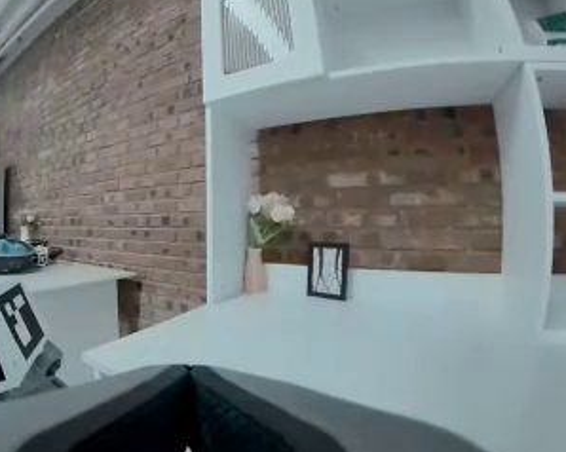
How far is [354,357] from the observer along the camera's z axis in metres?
0.45

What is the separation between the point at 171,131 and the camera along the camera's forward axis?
44.39 inches

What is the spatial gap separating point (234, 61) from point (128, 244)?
3.223ft

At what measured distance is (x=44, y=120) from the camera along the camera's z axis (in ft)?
4.78

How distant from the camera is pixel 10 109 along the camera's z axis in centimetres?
165.0

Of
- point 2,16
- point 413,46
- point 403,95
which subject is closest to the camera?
point 403,95

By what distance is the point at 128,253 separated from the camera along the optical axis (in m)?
1.23

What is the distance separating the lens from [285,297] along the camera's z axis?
0.85 metres

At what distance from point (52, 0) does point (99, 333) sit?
2.17 meters

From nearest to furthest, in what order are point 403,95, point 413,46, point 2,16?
point 403,95 → point 413,46 → point 2,16

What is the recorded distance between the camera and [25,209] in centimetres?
154.3

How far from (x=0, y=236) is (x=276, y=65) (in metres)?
1.58

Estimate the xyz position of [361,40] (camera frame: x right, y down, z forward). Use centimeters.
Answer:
(26.8, -55.0, 80.8)

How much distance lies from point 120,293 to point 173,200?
58.3cm

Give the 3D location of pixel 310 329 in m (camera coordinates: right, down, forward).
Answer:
(0.060, 0.205, 0.576)

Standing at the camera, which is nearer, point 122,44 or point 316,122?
point 316,122

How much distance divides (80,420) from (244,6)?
868mm

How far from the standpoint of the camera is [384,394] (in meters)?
0.34

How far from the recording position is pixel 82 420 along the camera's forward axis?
2.04 inches

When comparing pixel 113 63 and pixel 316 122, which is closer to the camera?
pixel 316 122

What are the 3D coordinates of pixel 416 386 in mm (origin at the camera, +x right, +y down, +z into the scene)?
(183, 204, 355)

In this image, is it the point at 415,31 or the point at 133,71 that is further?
the point at 133,71

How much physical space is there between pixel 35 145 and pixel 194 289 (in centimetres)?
168.7
